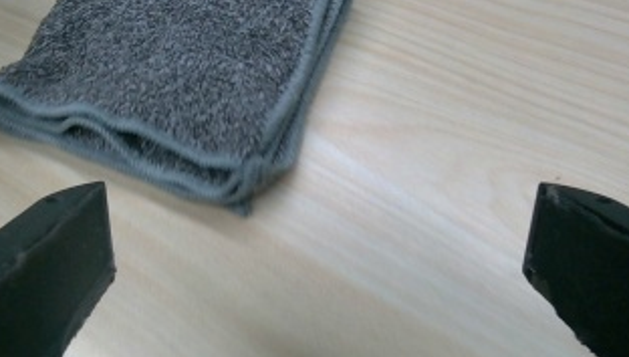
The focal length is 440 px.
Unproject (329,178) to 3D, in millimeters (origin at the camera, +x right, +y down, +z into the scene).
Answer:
(6, 0, 183)

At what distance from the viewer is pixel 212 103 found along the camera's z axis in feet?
0.58

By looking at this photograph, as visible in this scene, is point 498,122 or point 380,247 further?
point 498,122

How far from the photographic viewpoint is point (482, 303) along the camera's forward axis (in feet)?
0.53

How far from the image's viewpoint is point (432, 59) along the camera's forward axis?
214 mm

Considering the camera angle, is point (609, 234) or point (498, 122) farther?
point (498, 122)

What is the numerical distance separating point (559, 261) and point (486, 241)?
9.0cm

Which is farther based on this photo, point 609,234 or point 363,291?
point 363,291

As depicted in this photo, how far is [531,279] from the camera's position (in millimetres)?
91

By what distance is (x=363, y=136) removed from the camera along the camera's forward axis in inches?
7.59

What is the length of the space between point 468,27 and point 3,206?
23.1cm

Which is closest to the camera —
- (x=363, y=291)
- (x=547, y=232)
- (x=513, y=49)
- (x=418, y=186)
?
(x=547, y=232)

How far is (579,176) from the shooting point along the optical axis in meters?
0.18

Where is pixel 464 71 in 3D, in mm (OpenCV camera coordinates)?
(70, -50, 210)

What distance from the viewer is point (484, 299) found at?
0.16 metres

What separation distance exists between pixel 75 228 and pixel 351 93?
0.15 metres

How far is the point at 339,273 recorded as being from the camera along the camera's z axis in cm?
16.4

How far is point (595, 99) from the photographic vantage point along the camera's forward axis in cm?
20.3

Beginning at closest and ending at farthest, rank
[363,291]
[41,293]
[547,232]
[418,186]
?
[41,293] < [547,232] < [363,291] < [418,186]

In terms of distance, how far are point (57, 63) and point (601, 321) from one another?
0.688 ft

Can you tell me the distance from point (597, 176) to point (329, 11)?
13.2 cm

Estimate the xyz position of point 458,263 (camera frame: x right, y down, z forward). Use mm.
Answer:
(53, 31, 167)

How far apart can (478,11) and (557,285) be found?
18.4 centimetres
